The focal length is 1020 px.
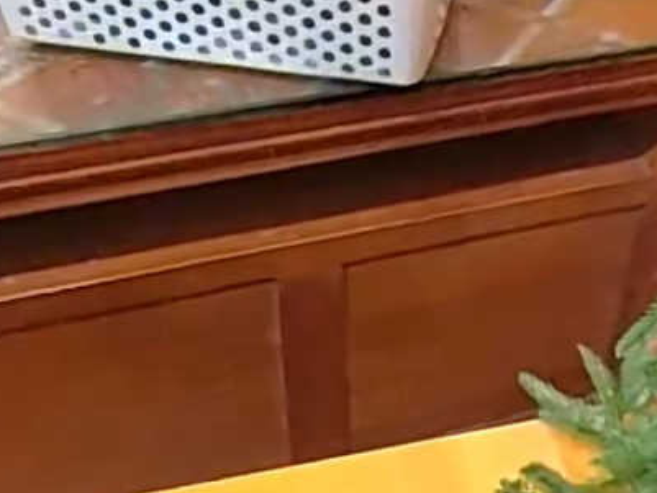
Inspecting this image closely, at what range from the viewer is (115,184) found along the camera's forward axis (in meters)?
0.65

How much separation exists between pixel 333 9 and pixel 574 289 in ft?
1.21

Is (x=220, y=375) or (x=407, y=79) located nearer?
(x=407, y=79)

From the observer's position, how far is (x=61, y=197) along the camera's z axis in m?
0.64

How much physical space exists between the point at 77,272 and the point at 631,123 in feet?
1.44

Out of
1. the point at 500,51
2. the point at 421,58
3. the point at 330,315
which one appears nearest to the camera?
the point at 421,58

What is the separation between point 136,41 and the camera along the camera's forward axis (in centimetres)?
64.4

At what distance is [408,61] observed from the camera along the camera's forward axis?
602 mm

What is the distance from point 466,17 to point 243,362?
0.34 m

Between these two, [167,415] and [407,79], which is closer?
[407,79]

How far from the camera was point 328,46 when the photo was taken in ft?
1.99

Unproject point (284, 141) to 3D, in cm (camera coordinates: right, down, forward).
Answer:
(-2.8, -6.7, 64.9)

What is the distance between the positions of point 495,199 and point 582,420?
14.40 inches

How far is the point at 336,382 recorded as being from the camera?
87.9cm

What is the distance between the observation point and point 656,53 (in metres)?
0.67

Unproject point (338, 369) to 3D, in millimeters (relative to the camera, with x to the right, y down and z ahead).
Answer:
(9, 103, 872)

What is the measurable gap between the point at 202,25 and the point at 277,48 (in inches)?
1.89

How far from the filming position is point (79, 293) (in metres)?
0.72

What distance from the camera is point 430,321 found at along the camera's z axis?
0.84 meters

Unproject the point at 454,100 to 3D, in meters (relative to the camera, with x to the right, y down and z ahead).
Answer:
(0.083, -0.096, 0.662)

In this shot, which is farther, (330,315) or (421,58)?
(330,315)

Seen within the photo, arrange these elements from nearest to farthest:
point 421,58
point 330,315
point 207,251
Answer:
point 421,58
point 207,251
point 330,315

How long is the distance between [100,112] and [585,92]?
0.32m
